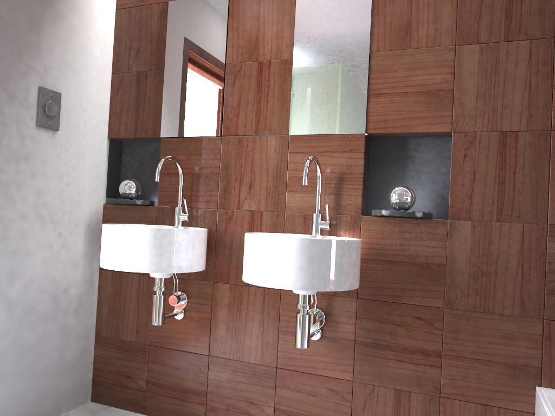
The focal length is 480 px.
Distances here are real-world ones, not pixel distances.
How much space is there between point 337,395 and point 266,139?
1.06 meters

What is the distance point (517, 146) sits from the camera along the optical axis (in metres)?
1.66

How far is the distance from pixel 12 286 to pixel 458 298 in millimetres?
1692

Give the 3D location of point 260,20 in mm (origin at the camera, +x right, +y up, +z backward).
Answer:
(-71, 800, -2054)

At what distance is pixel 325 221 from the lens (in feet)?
6.05

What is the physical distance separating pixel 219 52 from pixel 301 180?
695mm

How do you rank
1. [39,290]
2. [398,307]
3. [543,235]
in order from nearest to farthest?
[543,235]
[398,307]
[39,290]

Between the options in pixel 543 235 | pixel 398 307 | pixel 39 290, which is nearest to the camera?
pixel 543 235

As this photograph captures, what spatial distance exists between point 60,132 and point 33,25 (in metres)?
0.44

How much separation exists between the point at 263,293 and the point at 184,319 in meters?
0.40

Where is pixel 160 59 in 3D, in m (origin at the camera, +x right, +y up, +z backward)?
(-0.54, 0.69, -2.24)

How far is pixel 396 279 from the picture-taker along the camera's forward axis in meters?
1.79

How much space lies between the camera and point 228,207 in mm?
2071

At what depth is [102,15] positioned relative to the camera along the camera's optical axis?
228 centimetres

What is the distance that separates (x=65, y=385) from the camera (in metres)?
2.15

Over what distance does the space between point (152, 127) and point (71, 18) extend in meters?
0.57

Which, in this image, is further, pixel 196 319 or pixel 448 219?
pixel 196 319

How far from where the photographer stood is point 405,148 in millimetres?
1917

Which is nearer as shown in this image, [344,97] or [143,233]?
[143,233]

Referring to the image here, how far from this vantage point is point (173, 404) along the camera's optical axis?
2.13 m

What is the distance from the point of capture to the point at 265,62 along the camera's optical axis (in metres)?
2.03

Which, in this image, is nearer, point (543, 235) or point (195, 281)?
point (543, 235)

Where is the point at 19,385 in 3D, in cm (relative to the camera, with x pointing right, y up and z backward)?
(-104, -71, -193)
